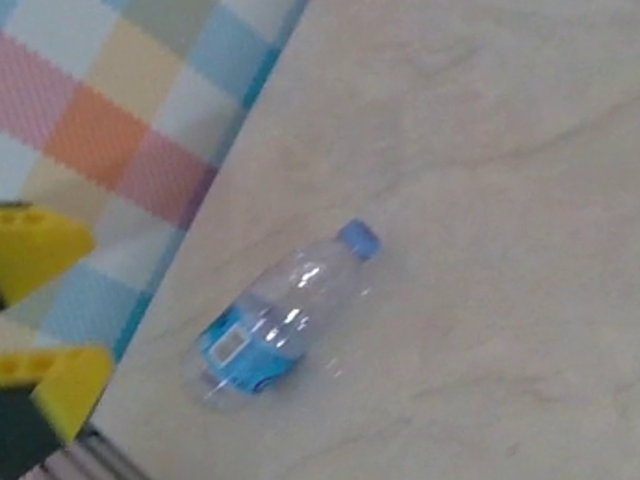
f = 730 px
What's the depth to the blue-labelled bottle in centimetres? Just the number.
56.8
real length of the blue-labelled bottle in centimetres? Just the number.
19.7
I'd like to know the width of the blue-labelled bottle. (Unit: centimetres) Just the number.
6.7
